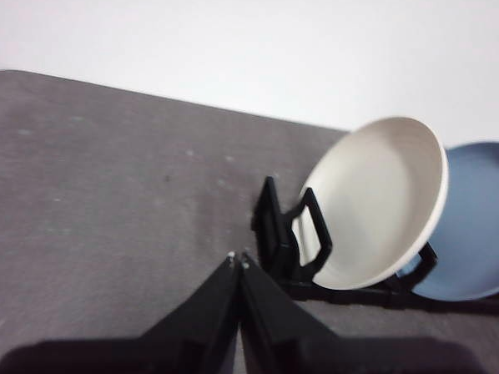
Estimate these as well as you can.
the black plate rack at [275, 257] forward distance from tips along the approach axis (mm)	214
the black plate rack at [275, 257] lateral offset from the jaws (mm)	right: 37
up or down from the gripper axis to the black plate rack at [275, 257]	down
